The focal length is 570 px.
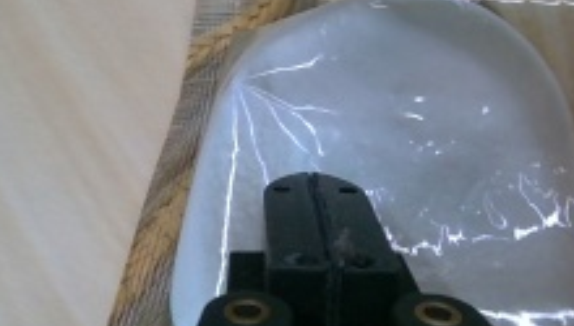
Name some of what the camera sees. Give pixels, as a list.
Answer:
- clear pouch (405,100)

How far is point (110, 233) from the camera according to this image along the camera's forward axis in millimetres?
139

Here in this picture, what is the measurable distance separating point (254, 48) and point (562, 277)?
0.287ft

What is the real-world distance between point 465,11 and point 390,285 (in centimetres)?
8.3

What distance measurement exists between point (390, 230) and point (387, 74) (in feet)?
0.129

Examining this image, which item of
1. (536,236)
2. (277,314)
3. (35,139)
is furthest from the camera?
(35,139)

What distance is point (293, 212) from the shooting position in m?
0.093

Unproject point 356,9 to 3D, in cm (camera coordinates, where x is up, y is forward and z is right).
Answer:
(3.7, 13.9, 1.6)

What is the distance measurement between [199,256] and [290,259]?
4.0 centimetres

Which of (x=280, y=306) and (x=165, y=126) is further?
(x=165, y=126)

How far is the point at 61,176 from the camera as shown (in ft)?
0.476

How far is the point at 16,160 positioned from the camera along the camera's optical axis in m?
0.147

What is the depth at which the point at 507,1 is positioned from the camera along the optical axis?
0.511ft

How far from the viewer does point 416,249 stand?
0.120 m

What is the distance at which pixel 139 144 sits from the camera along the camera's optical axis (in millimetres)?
149

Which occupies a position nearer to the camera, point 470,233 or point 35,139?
point 470,233

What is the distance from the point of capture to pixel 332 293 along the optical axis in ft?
0.250

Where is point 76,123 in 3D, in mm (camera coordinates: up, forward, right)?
(11, 151, -57)
